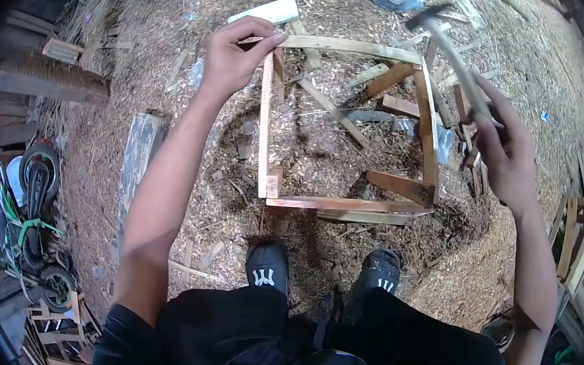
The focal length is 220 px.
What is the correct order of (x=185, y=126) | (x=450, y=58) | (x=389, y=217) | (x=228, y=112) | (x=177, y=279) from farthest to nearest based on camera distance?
(x=177, y=279)
(x=228, y=112)
(x=389, y=217)
(x=185, y=126)
(x=450, y=58)

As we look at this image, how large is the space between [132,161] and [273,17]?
1.816 ft

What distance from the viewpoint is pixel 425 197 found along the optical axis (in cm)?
26.6

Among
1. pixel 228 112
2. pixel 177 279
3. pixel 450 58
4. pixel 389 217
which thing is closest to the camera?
pixel 450 58

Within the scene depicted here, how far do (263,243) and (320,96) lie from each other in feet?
1.269

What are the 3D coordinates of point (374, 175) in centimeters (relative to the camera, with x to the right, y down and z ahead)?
(18.1, -1.5, 45.7)

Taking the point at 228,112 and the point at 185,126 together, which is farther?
the point at 228,112

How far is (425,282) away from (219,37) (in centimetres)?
74.4

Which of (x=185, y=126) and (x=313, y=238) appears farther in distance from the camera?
(x=313, y=238)

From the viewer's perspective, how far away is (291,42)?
25.8 cm

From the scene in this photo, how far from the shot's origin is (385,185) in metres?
0.398

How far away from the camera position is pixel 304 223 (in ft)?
1.742

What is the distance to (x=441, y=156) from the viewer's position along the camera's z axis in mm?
404

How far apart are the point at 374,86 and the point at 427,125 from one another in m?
0.213

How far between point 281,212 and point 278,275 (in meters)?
0.159

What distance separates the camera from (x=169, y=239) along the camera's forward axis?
0.265m

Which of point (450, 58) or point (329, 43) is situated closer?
point (450, 58)

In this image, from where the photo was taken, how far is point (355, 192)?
1.647 ft

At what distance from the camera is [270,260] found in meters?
0.513

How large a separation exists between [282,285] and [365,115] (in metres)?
0.464

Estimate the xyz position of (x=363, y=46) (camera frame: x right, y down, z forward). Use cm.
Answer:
(9.9, -19.2, 25.3)

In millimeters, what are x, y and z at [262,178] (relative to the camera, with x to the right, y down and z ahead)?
(-37, -5, 274)

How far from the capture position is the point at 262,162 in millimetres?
273
